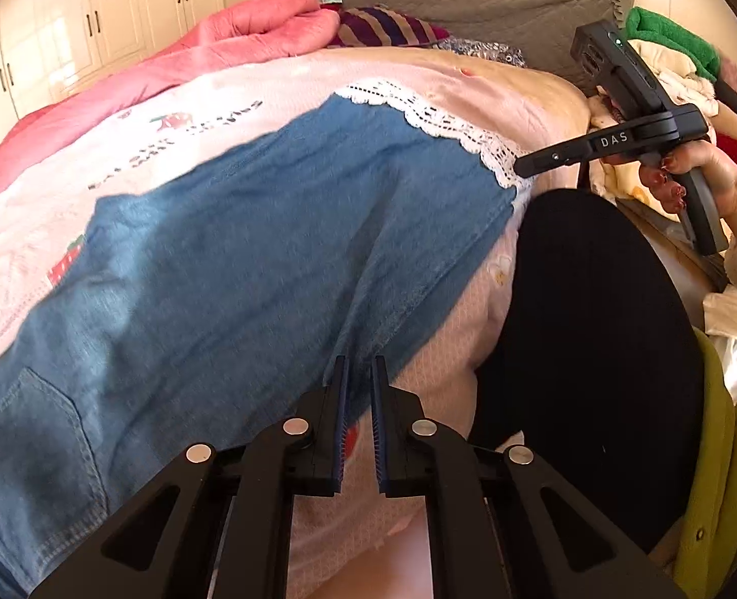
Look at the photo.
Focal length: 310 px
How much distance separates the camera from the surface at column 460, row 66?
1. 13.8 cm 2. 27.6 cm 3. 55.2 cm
3.
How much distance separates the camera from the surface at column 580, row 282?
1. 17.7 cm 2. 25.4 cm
1.
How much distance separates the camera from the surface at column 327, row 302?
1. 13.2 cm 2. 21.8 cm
1.
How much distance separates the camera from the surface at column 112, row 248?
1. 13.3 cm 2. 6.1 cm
1.
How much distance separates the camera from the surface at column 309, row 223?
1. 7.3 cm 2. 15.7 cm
2.
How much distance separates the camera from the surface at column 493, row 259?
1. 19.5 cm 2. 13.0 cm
1.
